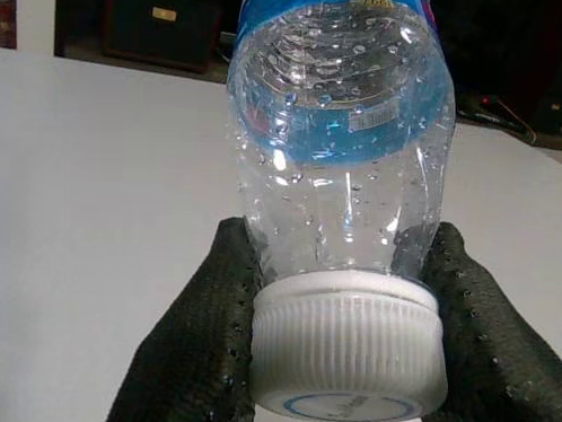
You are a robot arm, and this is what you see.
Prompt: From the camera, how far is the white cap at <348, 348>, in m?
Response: 0.062 m

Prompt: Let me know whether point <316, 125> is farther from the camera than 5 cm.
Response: Yep

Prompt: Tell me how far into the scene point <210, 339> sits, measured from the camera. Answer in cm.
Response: 6.3 cm

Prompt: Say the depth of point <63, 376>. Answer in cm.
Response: 19.1 cm

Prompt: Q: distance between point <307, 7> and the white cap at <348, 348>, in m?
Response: 0.070 m

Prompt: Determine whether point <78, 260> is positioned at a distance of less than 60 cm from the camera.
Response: Yep

